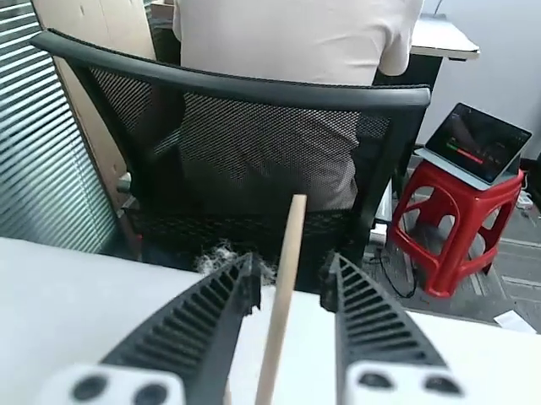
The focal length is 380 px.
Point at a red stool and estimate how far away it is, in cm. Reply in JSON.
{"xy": [453, 197], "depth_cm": 120.3}
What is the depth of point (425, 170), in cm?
125.9
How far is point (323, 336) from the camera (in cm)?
37.4
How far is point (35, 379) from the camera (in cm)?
32.4
